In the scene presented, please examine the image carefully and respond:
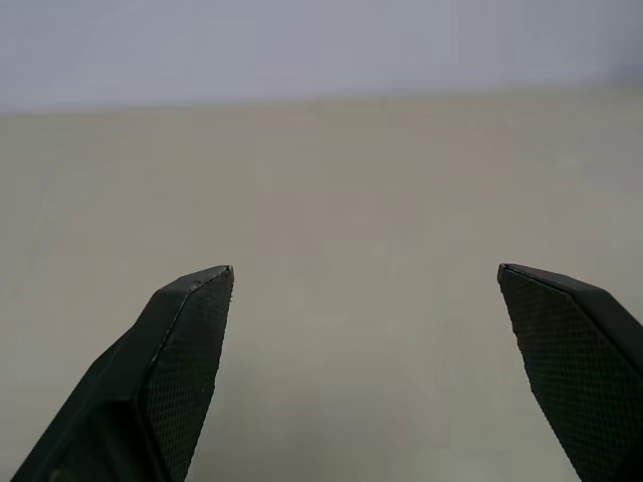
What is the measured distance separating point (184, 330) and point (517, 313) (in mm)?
75

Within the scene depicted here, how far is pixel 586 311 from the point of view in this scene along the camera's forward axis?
69 mm

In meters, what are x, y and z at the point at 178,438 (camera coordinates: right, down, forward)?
(-0.024, 0.033, 0.067)

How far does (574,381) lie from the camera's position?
0.237 feet

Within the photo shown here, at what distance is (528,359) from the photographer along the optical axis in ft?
0.291

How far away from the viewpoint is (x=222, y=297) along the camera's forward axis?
9.3 cm

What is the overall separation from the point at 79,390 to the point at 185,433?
0.79 inches

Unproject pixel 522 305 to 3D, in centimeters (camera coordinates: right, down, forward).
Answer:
(4.6, 1.5, 9.1)

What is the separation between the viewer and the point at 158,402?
0.201ft

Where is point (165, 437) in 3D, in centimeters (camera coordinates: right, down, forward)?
(-2.5, 3.1, 6.3)

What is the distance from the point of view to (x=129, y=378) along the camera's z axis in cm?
5.8

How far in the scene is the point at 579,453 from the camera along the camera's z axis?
7.1cm

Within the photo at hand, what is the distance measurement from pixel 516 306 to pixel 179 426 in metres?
0.077

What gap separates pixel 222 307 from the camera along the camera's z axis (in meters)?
0.093

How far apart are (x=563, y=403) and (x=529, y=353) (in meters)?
0.014

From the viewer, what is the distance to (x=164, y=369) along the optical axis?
0.063m

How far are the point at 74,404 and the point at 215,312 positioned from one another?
0.114ft
